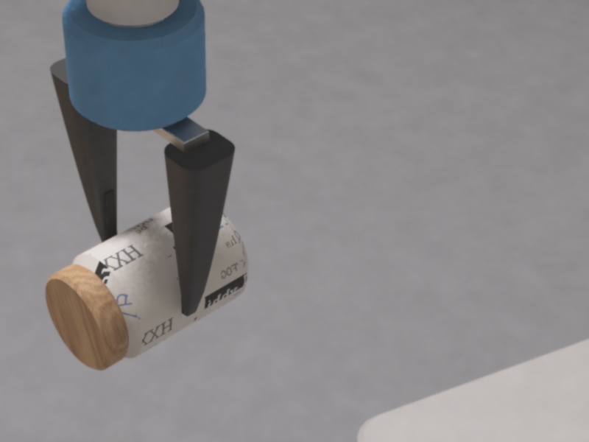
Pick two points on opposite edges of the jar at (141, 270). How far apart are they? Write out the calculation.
Physical size ≈ 6.0 cm
Endpoints: (119, 233), (176, 331)
Size in the image = √((176 - 119)² + (331 - 233)²) = 113 px
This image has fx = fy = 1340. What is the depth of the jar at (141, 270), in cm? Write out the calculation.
Distance from the camera = focal length · physical size / size in the image = 1340 · 6.0 / 113 = 71.2 cm
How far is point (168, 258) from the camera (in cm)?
69.2
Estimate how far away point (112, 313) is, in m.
0.672
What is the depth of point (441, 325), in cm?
222.1
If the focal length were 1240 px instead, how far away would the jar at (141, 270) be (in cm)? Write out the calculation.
Distance from the camera = focal length · physical size / size in the image = 1240 · 6.0 / 113 = 65.8 cm
